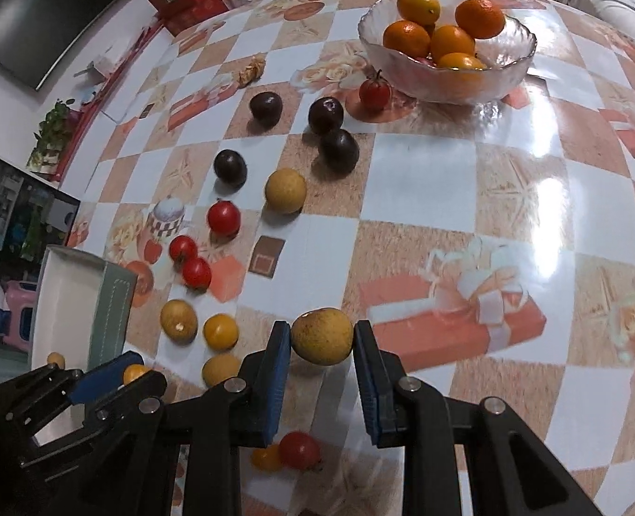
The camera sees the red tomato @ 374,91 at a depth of 17 cm.
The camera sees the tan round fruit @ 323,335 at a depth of 11 cm.
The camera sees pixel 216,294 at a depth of 18 cm.
